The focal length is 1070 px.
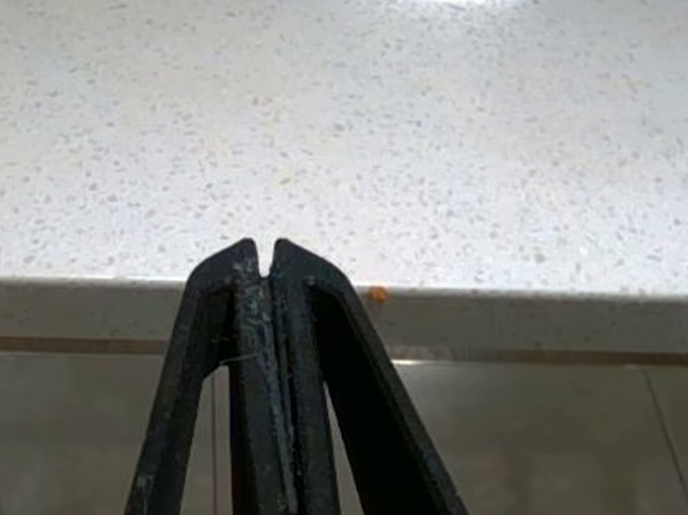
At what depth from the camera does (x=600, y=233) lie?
48.5 centimetres

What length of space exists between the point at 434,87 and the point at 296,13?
8.5 centimetres

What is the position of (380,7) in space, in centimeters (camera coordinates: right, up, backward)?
(1.5, 13.0, -58.1)

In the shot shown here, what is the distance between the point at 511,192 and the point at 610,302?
0.067m

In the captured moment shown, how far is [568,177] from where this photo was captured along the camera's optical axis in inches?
20.01

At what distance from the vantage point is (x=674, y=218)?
0.500 meters

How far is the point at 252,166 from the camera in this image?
48.2cm

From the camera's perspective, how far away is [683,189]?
0.515 meters

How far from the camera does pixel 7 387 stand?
1.369 m

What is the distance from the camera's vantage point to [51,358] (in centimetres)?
141.3

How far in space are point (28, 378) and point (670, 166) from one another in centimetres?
105.2

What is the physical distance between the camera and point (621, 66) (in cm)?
57.3

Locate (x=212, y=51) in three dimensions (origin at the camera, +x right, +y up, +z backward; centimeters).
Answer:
(-6.8, 10.2, -53.5)

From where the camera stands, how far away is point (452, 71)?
21.68 inches

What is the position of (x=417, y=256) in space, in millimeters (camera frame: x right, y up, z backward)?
(28, 0, -458)
